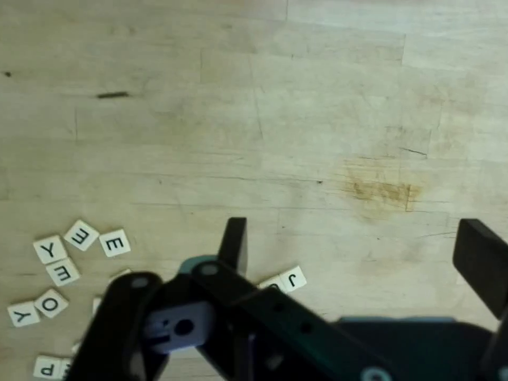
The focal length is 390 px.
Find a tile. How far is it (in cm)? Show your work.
Location: (48, 246)
Edge pixels: (37, 254), (63, 245)
Size in pixels = √((63 - 37)² + (254 - 245)²) = 28 px
Actual size ≈ 2.0 cm
Distance from the camera = focal length · actual size / size in pixels = 390 · 2.0 / 28 = 27.9 cm
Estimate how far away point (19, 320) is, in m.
0.302
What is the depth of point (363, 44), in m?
0.288
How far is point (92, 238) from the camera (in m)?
0.294
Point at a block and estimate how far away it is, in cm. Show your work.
Location: (81, 234)
Edge pixels: (71, 227), (91, 244)
Size in pixels = √((91 - 71)² + (244 - 227)²) = 26 px
Actual size ≈ 1.9 cm
Distance from the camera = focal length · actual size / size in pixels = 390 · 1.9 / 26 = 28.5 cm
